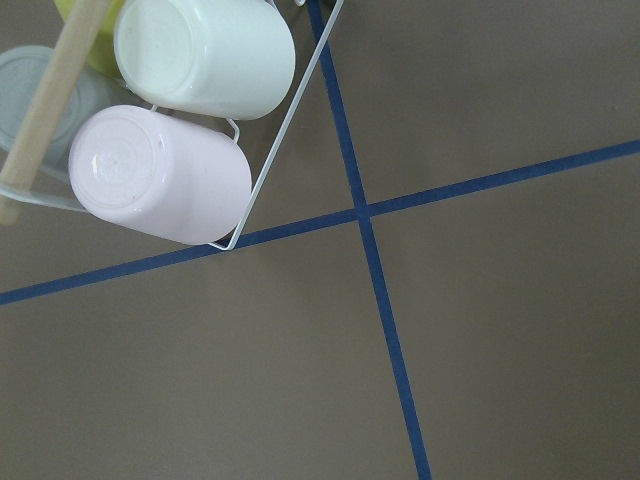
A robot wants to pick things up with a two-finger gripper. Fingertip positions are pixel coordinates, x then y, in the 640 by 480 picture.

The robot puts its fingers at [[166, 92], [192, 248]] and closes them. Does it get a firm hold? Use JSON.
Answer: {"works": true}

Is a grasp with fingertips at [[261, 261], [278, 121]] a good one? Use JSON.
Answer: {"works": false, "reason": "misses"}

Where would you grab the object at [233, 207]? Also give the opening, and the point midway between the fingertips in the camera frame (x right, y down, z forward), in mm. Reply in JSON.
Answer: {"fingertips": [[139, 250], [187, 102]], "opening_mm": 85, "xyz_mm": [-86, -36, 254]}

